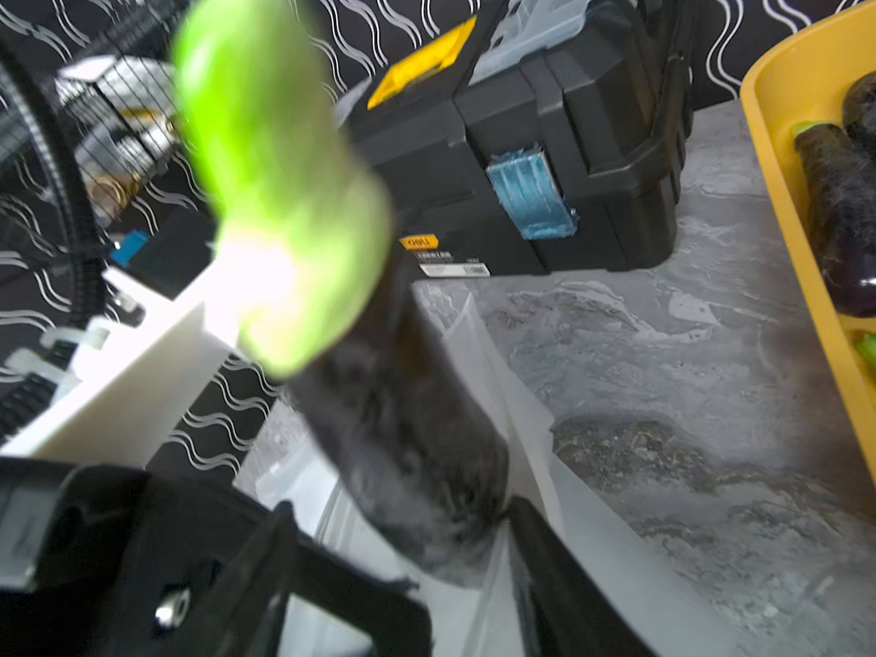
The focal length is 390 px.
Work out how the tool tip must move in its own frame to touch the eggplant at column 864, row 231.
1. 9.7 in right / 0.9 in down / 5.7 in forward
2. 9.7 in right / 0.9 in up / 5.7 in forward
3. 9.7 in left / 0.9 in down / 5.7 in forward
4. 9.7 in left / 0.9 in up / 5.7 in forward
2
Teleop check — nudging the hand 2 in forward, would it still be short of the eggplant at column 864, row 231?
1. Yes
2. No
1
